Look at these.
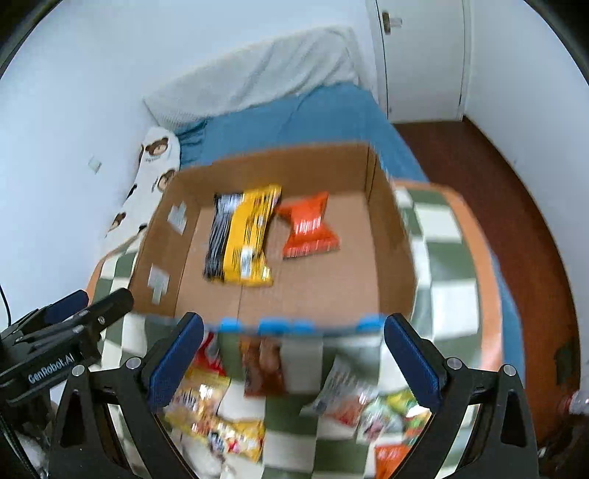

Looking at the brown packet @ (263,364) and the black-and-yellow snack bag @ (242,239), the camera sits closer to the brown packet.
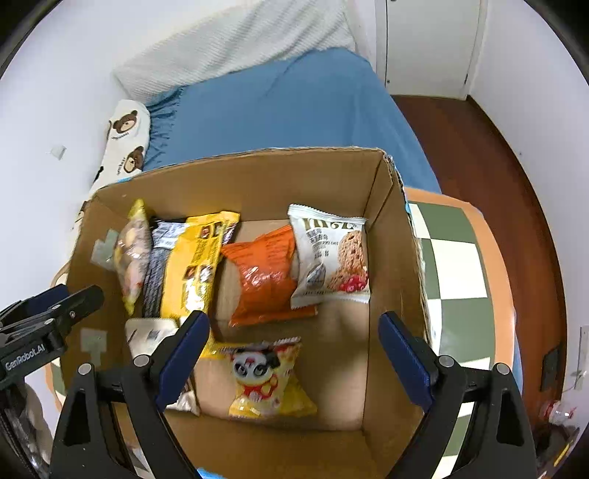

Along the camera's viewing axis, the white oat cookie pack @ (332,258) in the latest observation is 0.197 metres out.
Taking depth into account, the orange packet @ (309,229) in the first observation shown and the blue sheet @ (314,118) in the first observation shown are 1.004 metres apart.
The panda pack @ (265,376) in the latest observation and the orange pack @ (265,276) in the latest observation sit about 0.089 metres from each other.
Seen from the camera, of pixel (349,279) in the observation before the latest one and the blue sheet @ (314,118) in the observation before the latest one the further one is the blue sheet @ (314,118) in the observation before the latest one.
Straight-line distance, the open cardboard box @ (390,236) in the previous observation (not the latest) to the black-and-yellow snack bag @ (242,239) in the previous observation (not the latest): 0.204 metres.
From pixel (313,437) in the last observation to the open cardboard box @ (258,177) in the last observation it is 0.254 metres.
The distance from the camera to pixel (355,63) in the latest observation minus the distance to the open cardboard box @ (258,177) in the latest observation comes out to 0.651 metres.
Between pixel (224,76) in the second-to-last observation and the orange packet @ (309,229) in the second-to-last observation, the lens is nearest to the orange packet @ (309,229) in the second-to-last observation.
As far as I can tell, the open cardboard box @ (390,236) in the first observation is 0.268 metres from the camera.
